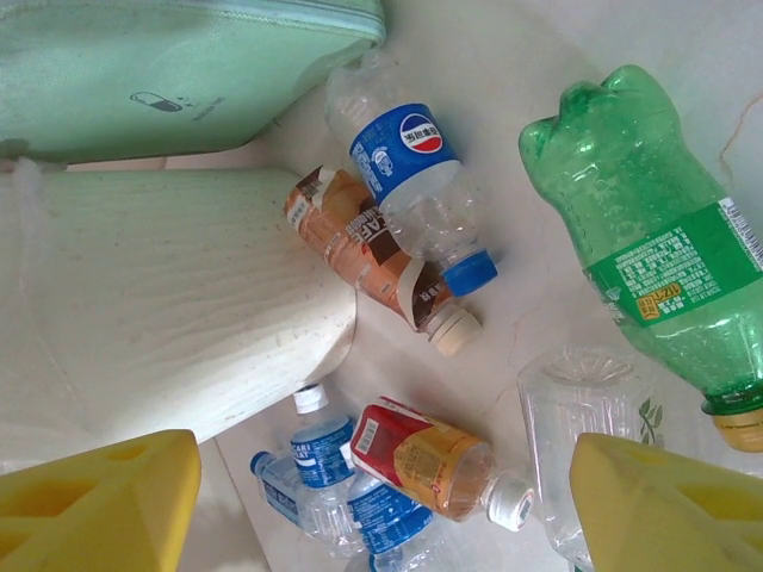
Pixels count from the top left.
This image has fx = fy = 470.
Which sits closer to the frame's left border: the green soda bottle @ 644,227 or the red-labelled bottle @ 417,459? the red-labelled bottle
If you number the objects in this photo along a horizontal line so that the brown-labelled bottle @ 370,268 gets a larger number than the green soda bottle @ 644,227, do you start counting from the left or right? right
Scanning this photo from top to bottom, which do you reach first, the green soda bottle @ 644,227 or the red-labelled bottle @ 417,459? the green soda bottle
Which is nearer to bumping into the top border of the picture: the red-labelled bottle @ 417,459 or the brown-labelled bottle @ 370,268? the brown-labelled bottle
